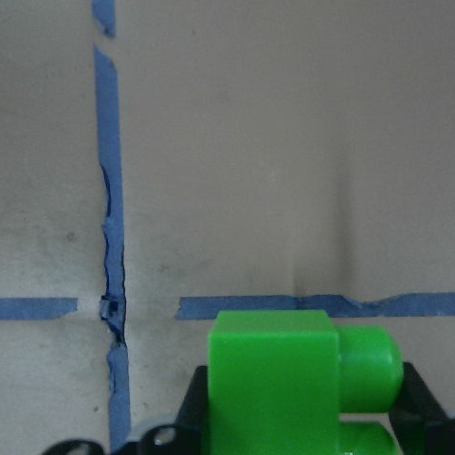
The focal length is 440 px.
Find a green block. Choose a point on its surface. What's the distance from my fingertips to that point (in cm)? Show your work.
Where the fingertips would meet: pixel (303, 389), depth ≈ 16.0 cm
Green block: pixel (285, 370), depth ≈ 12.5 cm
Ahead = object depth - fingertip depth = 12.5 - 16.0 = -3.5 cm
Right of the fingertips ≈ -0.7 cm
Down from the fingertips ≈ -1.8 cm
Straight-line distance = √(ahead² + right² + down²) = √((-3.5)² + (-0.7)² + (-1.8)²) = 4.0 cm
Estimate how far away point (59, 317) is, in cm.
19.9
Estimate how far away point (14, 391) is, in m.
0.201
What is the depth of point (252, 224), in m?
0.193
